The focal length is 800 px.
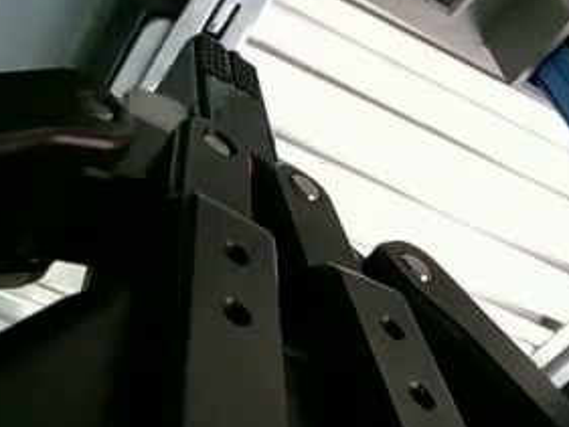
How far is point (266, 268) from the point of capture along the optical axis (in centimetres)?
9.7

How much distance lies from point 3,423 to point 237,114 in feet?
0.277

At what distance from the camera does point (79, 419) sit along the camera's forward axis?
73 mm

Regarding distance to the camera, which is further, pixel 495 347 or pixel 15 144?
pixel 495 347

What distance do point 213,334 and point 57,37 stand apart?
0.478 feet

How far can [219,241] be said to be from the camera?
95 mm

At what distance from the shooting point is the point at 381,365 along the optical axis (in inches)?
3.58

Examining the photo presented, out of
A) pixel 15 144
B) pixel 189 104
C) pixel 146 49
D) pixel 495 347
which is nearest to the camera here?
pixel 15 144

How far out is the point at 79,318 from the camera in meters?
0.084

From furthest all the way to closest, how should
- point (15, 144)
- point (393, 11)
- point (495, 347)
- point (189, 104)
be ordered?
point (393, 11) > point (189, 104) > point (495, 347) > point (15, 144)

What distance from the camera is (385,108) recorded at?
0.411m

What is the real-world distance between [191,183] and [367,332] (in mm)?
31

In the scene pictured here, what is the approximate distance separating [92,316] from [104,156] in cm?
3.0

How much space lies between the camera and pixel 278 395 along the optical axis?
0.257 ft

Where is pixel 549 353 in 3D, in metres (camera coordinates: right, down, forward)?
(0.159, 0.084, 0.526)

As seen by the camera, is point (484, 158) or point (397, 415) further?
point (484, 158)

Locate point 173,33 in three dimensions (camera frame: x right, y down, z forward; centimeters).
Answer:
(-2.7, -4.4, 19.0)

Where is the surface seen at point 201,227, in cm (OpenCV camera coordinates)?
(-1.0, 0.2, 9.5)

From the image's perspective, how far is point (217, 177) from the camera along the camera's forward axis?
11.5cm

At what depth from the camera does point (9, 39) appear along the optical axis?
0.664 feet

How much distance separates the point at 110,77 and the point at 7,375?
0.451 feet

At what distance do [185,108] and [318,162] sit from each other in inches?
11.45

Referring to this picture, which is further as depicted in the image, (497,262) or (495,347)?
(497,262)
